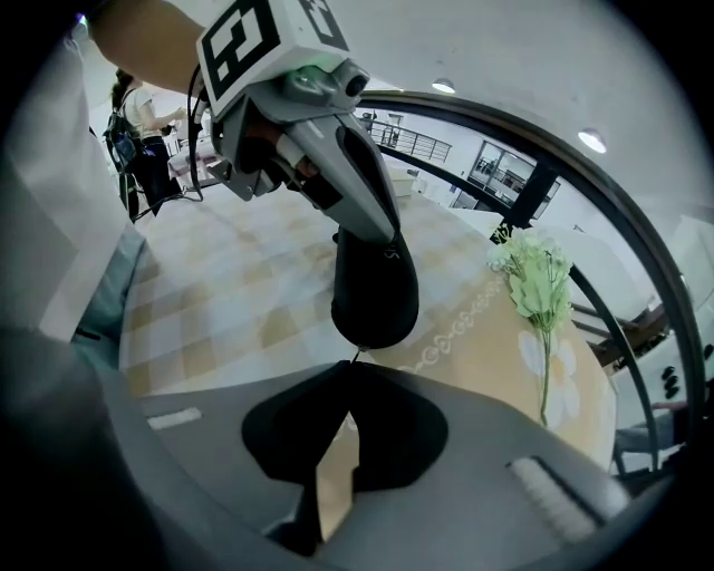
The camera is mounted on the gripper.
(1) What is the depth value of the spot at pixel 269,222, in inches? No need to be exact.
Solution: 9 in
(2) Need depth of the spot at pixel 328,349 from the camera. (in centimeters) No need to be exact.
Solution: 13 cm
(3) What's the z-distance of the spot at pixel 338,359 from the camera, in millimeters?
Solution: 124 mm
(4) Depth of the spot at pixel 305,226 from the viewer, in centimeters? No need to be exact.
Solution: 23 cm
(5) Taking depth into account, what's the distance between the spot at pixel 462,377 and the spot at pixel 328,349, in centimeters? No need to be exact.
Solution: 12 cm
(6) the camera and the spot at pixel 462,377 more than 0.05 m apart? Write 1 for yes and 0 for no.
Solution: 1
